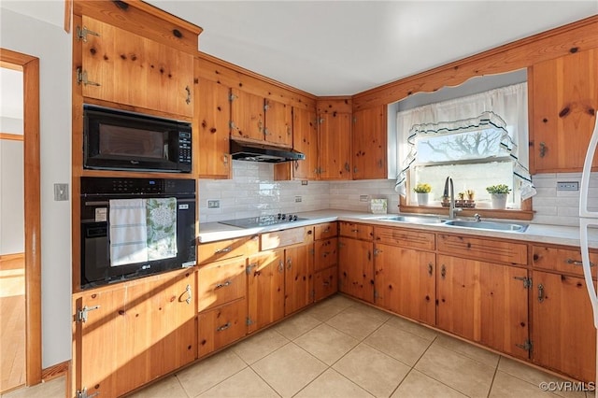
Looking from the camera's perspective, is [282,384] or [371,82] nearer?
[282,384]

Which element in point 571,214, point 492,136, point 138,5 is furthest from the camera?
point 492,136

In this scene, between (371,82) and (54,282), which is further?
(371,82)

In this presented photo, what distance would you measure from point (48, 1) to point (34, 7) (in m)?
0.18

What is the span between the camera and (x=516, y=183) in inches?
93.3

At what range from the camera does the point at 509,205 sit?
240 centimetres

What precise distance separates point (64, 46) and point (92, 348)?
208 cm

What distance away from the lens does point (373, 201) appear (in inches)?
126

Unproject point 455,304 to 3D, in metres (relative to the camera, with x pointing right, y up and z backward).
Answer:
(1.34, -0.90, -2.12)

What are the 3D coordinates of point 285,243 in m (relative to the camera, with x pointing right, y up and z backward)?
(-0.13, -0.43, -2.40)

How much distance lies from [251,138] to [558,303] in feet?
8.95

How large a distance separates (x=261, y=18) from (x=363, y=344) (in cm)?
262

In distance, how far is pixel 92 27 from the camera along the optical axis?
1.41m

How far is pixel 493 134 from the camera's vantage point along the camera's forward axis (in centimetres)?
249

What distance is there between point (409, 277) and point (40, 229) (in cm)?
302

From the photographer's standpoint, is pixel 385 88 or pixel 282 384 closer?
pixel 282 384

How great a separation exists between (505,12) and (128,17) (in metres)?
2.45

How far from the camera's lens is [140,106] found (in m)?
1.58

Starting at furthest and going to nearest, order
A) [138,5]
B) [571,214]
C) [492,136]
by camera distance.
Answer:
[492,136]
[571,214]
[138,5]

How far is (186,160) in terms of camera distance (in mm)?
1756

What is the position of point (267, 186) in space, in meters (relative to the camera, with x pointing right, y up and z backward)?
(-0.39, 0.16, -3.05)

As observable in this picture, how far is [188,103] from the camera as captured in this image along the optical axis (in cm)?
178

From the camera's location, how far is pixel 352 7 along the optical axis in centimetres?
158
